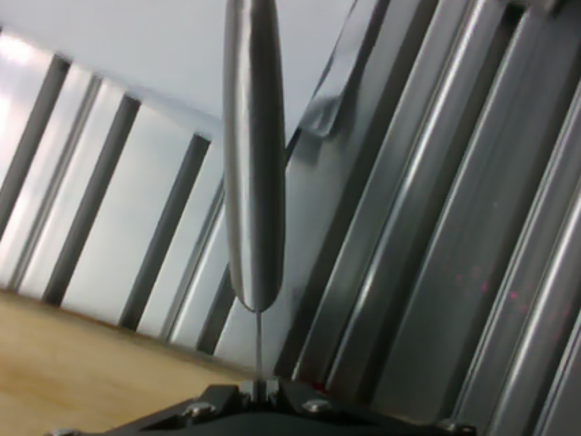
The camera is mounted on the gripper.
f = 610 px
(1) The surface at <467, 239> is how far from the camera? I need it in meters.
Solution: 0.297 m
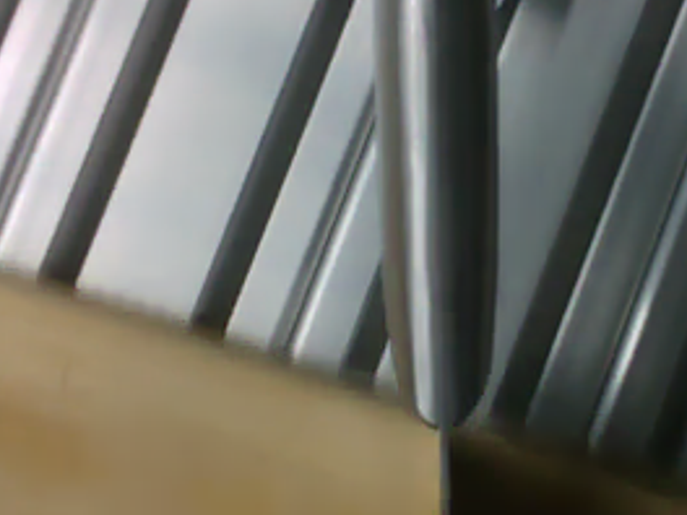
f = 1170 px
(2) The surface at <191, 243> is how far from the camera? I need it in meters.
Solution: 0.304 m
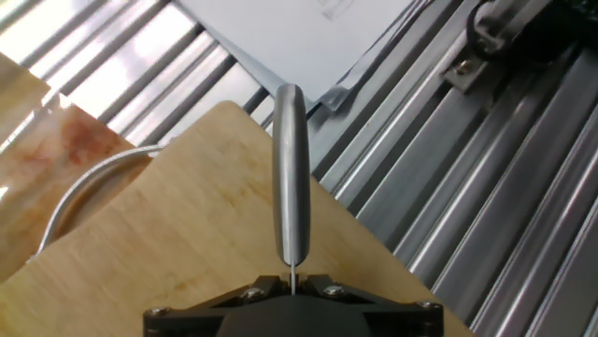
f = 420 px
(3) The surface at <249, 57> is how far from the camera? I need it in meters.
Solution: 0.360 m
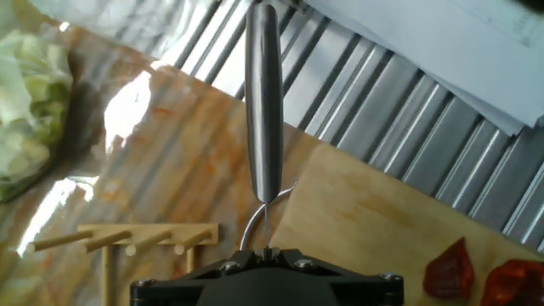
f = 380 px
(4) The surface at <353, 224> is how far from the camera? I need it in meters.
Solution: 0.397 m
